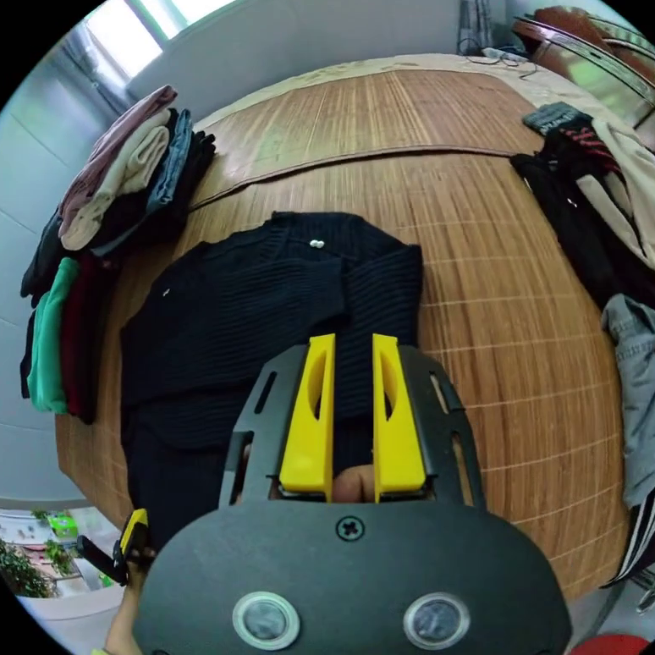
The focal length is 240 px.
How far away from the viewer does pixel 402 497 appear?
0.05m

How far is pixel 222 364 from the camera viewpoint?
27.0cm

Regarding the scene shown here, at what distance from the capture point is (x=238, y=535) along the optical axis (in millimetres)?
40

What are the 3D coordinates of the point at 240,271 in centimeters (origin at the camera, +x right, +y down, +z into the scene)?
(-12.0, -7.8, 31.4)

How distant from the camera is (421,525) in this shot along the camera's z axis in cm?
3.8

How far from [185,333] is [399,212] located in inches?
12.98

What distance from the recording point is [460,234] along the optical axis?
0.24 m

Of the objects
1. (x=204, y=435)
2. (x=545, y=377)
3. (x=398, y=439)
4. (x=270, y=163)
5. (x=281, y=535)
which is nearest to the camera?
(x=281, y=535)

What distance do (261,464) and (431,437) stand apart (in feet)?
0.18

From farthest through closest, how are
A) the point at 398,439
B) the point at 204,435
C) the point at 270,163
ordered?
the point at 270,163 > the point at 204,435 > the point at 398,439

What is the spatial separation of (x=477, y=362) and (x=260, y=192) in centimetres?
41.3

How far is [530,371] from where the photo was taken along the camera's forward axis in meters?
0.17

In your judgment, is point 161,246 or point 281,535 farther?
point 161,246

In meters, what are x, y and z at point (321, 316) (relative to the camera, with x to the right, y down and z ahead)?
(-0.006, -0.012, 0.246)

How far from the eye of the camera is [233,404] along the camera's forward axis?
0.25 meters

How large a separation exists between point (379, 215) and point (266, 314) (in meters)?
0.18

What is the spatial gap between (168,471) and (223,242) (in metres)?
0.35

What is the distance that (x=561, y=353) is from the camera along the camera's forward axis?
0.534 feet

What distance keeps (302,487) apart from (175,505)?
1.118ft

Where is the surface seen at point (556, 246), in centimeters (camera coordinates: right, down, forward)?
(27.5, -11.0, 19.5)

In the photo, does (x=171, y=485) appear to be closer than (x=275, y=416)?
No

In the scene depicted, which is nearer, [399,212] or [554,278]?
[554,278]

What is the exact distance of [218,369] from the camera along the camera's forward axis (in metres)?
0.27
